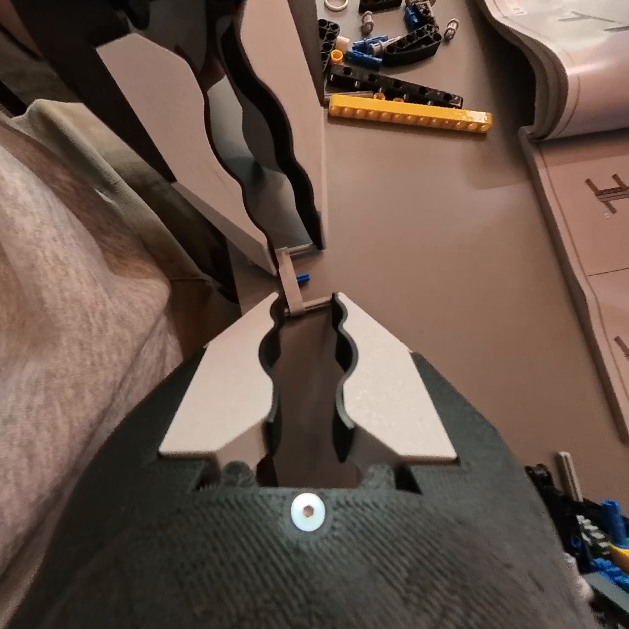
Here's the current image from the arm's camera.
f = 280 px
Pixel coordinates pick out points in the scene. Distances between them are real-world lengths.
Question: What distance is there between the spot at pixel x=149, y=560 and the spot at pixel x=184, y=66?
Answer: 13.7 centimetres.

Question: From the camera's point of view, which is nearer: the spot at pixel x=175, y=436 or the spot at pixel x=604, y=50?
Answer: The spot at pixel x=175, y=436.

Question: Need depth of the spot at pixel x=512, y=140 from the camera.
Answer: 18.7 centimetres.

Question: Where along the depth axis is the spot at pixel x=575, y=75, counting from the camera?
Answer: 15.6 centimetres.

Question: Need to know if the spot at pixel x=184, y=66 is further from the camera than the spot at pixel x=149, y=560.
Answer: Yes.

Question: Say the depth of the spot at pixel x=612, y=319.
Answer: 16.6 centimetres.

